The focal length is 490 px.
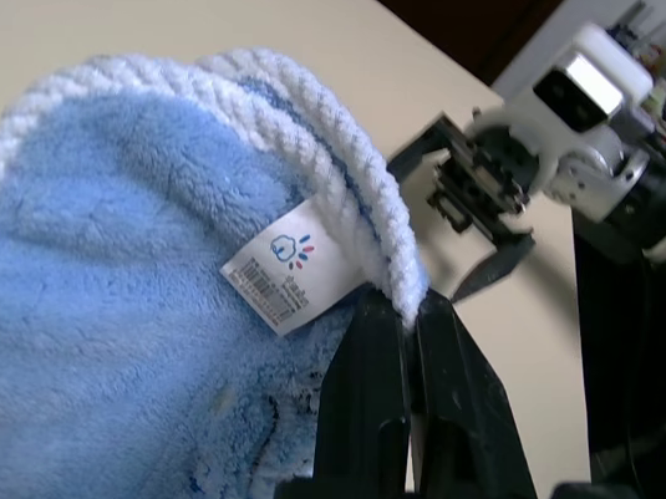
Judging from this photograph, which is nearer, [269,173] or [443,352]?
[443,352]

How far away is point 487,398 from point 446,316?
21 mm

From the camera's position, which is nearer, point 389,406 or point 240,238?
point 389,406

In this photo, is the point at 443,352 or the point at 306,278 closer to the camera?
the point at 443,352

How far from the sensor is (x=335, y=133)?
11.9 cm

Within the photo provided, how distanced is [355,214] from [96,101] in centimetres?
6.7

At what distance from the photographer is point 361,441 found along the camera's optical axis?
0.072 meters

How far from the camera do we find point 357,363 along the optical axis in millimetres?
86

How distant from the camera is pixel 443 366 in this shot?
8.6 centimetres

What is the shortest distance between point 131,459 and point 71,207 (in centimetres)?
6.4

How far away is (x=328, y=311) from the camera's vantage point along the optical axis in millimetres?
129

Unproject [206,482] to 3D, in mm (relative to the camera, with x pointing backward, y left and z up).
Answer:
(-126, 32, -59)

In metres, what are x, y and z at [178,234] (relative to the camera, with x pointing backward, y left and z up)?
(-0.130, 0.040, 0.004)

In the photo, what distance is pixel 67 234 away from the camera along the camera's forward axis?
0.403 feet

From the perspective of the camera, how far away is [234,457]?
0.127 metres

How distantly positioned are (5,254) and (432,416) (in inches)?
4.21

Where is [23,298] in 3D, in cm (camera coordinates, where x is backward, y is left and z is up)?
(-12.1, 7.5, -1.2)

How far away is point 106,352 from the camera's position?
0.125 m

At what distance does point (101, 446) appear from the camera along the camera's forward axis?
0.401 feet

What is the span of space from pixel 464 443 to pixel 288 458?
0.213 feet
